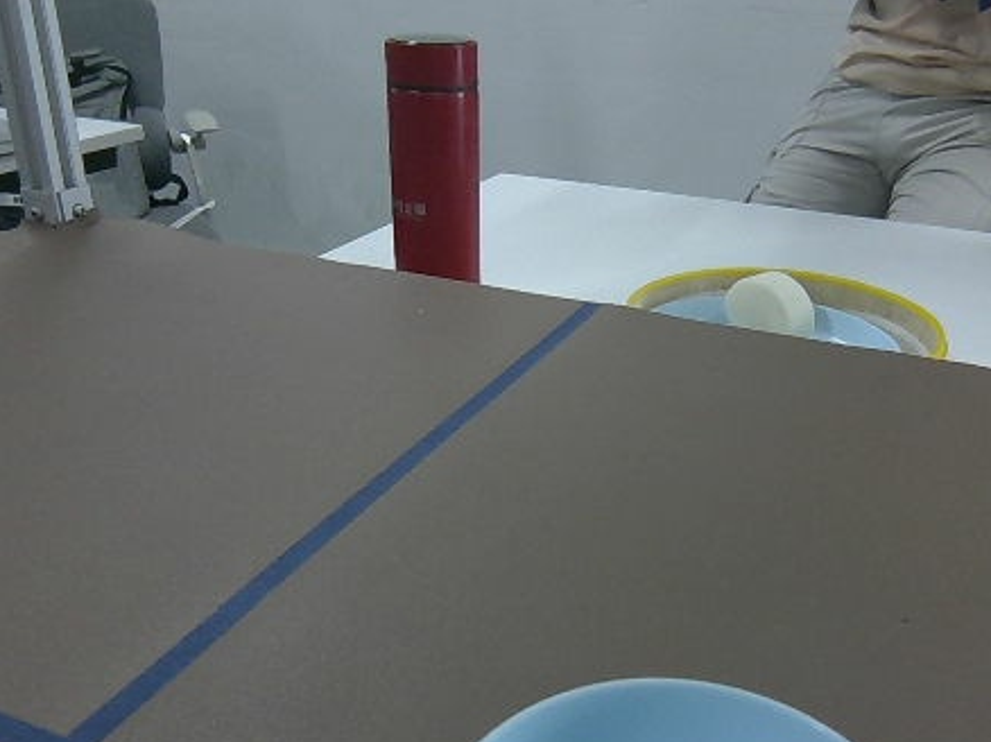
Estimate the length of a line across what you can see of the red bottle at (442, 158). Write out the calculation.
Actual size ≈ 6.2 cm
Edges: (389, 161), (478, 157)
Apparent size = √((478 - 389)² + (161 - 157)²) = 89 px
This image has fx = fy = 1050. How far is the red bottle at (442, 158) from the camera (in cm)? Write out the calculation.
Distance from the camera = focal length · actual size / apparent size = 1050 · 6.2 / 89 = 73.1 cm
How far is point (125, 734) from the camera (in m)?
0.297
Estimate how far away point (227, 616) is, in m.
0.346
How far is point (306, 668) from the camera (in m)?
0.323
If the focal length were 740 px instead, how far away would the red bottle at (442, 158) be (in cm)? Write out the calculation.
Distance from the camera = focal length · actual size / apparent size = 740 · 6.2 / 89 = 51.6 cm
